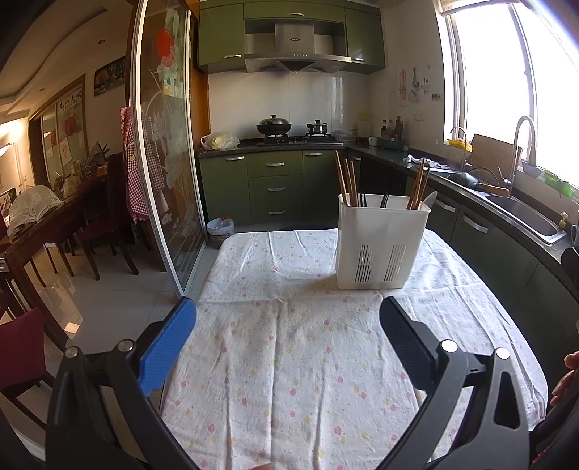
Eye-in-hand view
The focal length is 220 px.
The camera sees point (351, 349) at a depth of 273 millimetres.
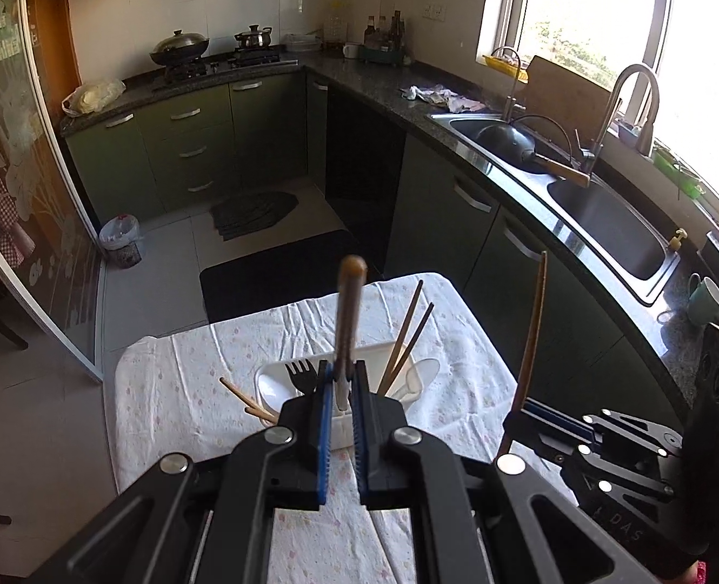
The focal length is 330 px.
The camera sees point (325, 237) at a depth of 1698 millimetres.
